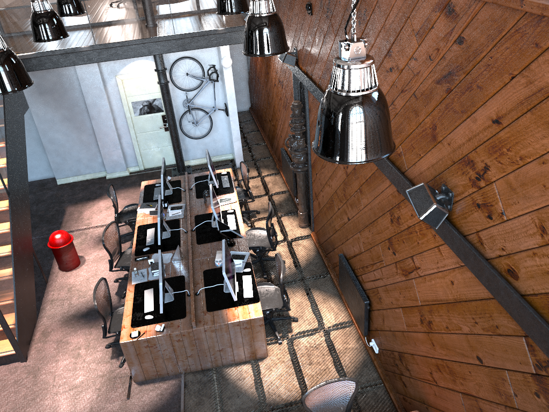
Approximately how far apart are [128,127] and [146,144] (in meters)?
0.54

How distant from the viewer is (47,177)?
1123 centimetres

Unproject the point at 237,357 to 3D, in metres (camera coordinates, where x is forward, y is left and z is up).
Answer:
(6.14, 0.48, -1.96)

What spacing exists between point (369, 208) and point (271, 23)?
2254 mm

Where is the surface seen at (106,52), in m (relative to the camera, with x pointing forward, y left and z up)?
(8.45, 2.98, 2.73)

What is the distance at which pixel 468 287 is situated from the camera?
3474 millimetres

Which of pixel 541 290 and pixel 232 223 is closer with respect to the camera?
pixel 541 290

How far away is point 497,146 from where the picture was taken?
284cm

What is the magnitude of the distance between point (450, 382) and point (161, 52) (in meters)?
7.23

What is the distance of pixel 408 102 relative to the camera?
3890 mm

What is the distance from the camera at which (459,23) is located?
118 inches

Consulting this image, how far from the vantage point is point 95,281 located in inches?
308

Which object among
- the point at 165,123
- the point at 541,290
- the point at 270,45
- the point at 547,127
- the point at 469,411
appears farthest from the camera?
the point at 165,123

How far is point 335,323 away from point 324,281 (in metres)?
0.89

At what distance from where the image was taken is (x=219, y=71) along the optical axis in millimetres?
10278

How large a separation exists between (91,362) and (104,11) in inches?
222

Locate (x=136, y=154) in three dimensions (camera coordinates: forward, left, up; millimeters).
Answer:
(10981, 3176, 1183)

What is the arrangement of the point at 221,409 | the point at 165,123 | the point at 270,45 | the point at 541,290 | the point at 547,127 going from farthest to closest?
the point at 165,123
the point at 221,409
the point at 270,45
the point at 541,290
the point at 547,127

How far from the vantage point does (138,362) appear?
19.3 feet

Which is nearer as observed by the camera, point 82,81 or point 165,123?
point 82,81

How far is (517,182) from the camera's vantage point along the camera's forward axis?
2715 mm

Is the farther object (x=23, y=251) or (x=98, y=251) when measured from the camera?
(x=98, y=251)

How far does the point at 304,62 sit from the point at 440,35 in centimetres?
391
